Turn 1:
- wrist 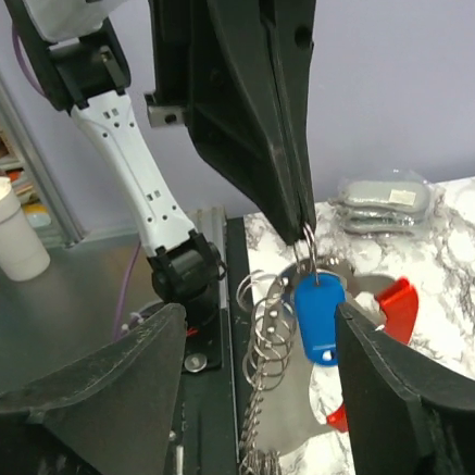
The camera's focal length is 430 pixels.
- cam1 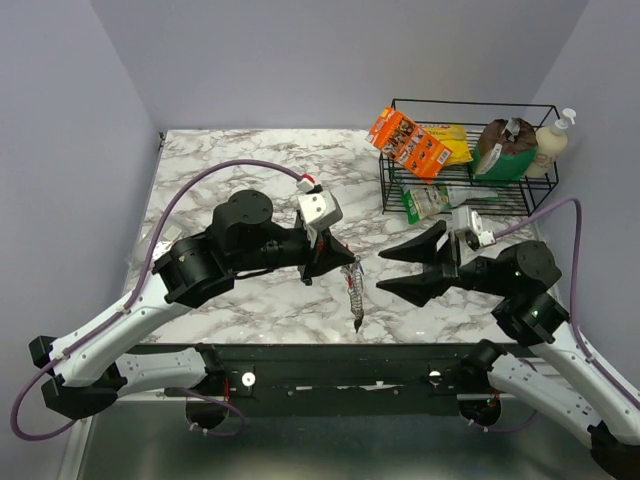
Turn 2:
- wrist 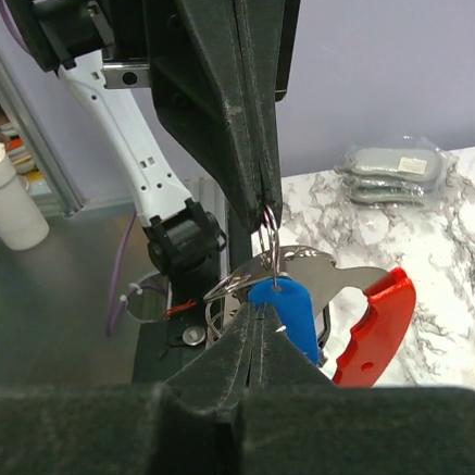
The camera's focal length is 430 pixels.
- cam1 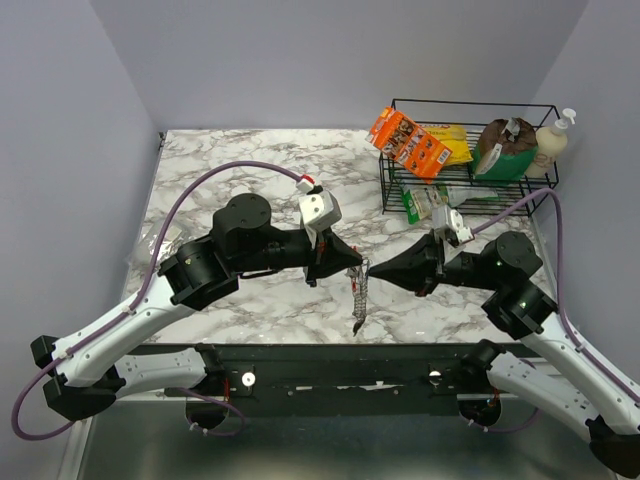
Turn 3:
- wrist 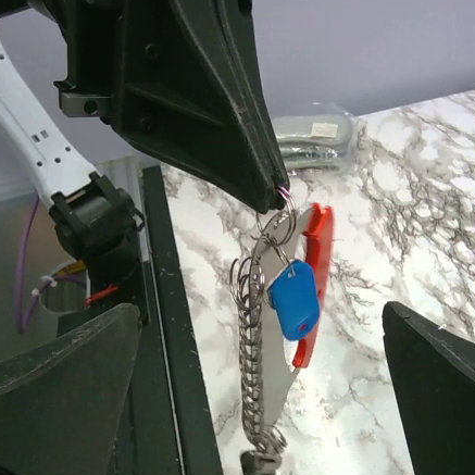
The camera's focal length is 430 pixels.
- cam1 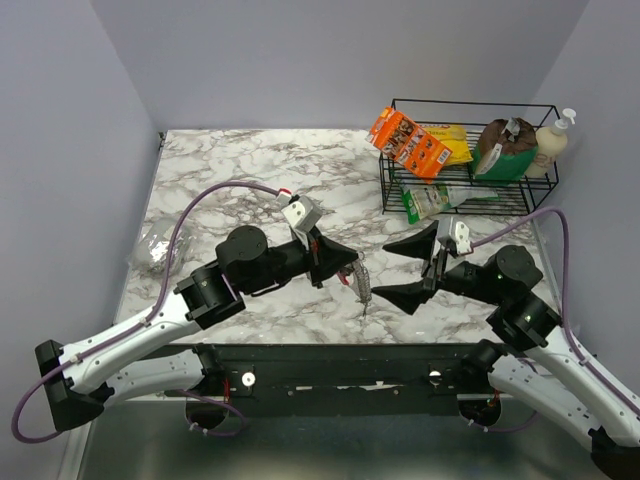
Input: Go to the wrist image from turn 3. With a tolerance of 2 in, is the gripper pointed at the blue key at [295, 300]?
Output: yes
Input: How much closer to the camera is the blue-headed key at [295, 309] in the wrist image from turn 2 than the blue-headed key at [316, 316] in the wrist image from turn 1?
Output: 1.3 in
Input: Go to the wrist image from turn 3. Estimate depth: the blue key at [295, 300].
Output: approximately 6.9 in
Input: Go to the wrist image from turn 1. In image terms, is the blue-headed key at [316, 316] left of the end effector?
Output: no
